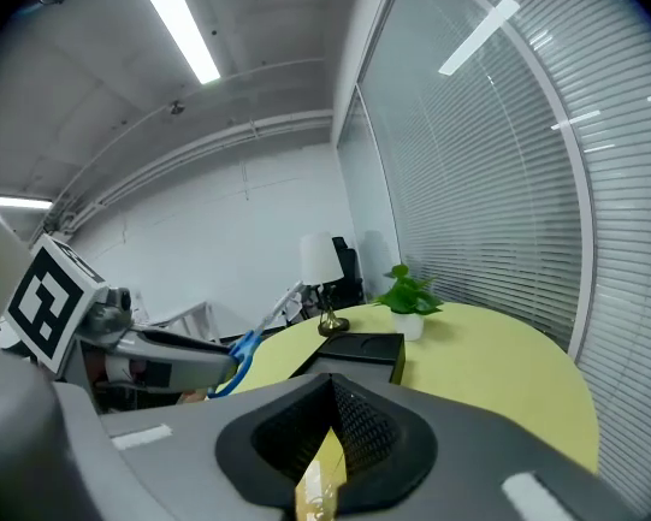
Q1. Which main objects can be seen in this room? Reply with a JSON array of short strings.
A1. ["table", "lamp", "potted plant", "black tray", "cube with printed markers", "window blinds", "ceiling lights"]

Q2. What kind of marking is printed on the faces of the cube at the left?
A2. Black-and-white square marker patterns

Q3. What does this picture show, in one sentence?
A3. A wide-angle view from a gripper shows a rounded yellow table holding a lamp, a potted plant and a black tray, in a white room with blinds along one side.

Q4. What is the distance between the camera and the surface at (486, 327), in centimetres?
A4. 43.1 centimeters

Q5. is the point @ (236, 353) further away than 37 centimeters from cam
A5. No

